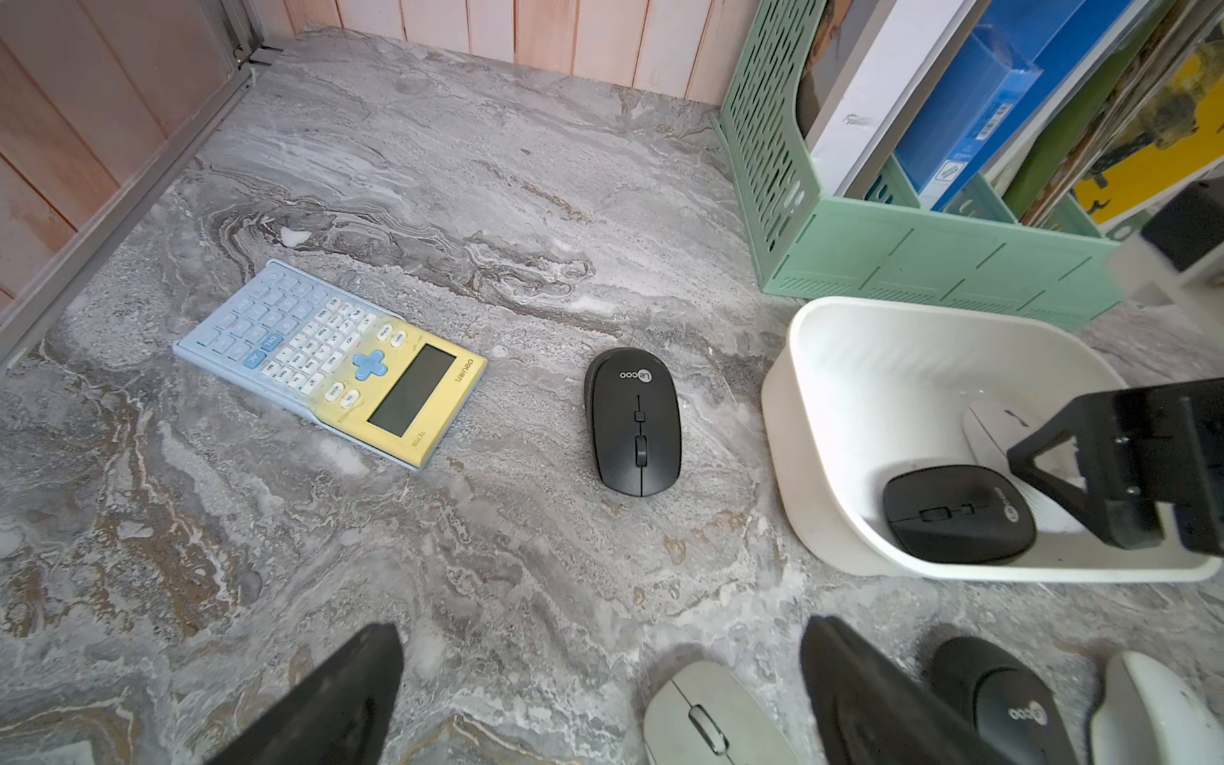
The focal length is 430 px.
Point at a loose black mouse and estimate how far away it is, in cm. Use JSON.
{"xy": [632, 422], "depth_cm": 25.7}
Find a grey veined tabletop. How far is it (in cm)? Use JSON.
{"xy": [465, 530], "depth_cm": 23.9}
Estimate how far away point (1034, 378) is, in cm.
31.8
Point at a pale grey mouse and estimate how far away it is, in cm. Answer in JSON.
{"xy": [715, 721], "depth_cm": 19.2}
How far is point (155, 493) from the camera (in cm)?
22.4
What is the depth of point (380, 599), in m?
0.217
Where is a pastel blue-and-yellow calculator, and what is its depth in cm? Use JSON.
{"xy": [330, 361], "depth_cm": 25.7}
